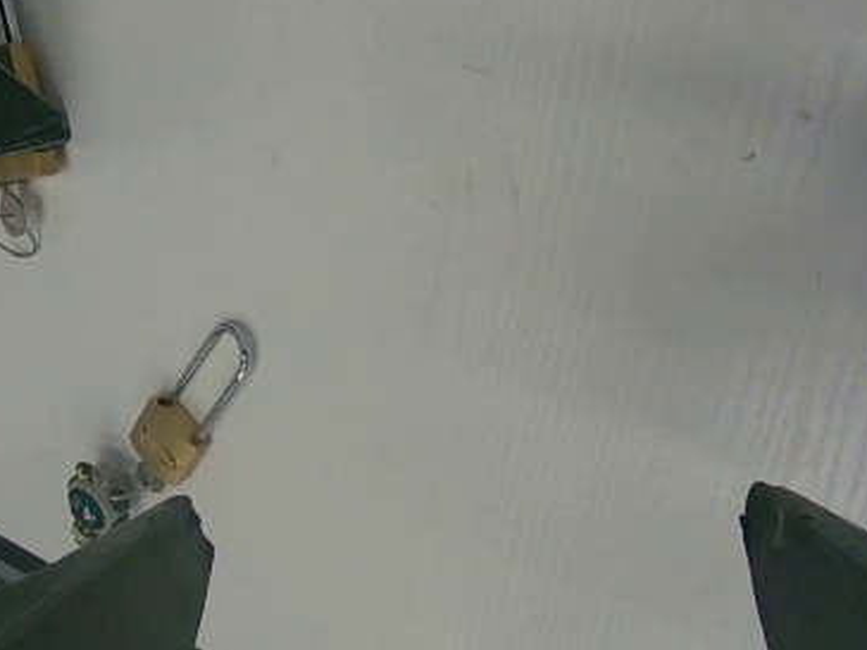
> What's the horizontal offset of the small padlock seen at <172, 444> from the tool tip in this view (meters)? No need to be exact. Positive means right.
-0.12
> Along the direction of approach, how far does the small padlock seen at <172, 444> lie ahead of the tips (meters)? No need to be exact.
0.14
